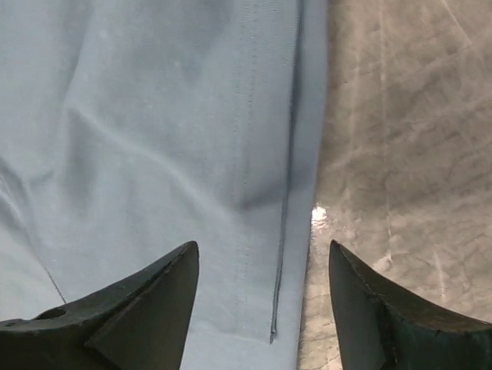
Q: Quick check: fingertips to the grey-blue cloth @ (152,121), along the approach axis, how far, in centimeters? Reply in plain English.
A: Measured along the approach axis, the fingertips are short of the grey-blue cloth @ (152,121) by 6.0 cm.
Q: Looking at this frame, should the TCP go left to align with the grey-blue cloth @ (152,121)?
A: yep
